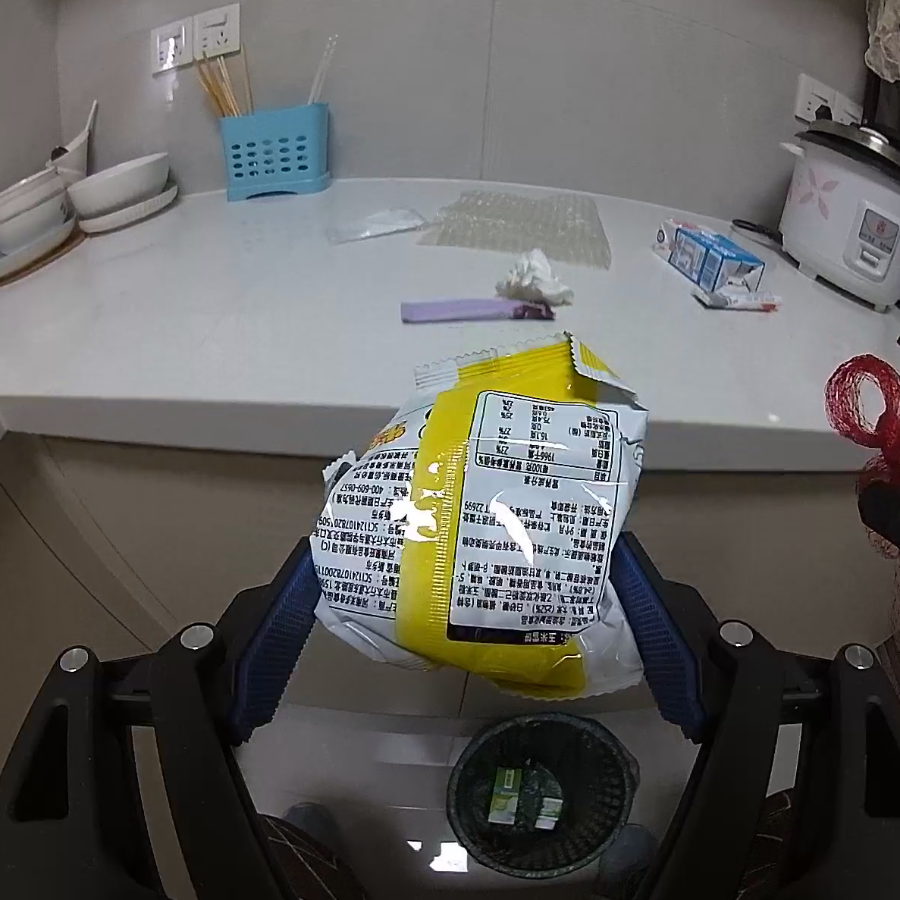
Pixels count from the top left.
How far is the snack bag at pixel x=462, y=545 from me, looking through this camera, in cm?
~9.8 centimetres.
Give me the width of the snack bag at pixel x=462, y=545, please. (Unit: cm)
~7.1 centimetres.
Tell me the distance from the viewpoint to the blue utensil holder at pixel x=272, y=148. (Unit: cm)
~52.5 centimetres.
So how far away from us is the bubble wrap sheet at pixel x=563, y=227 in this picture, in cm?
~46.1 centimetres.
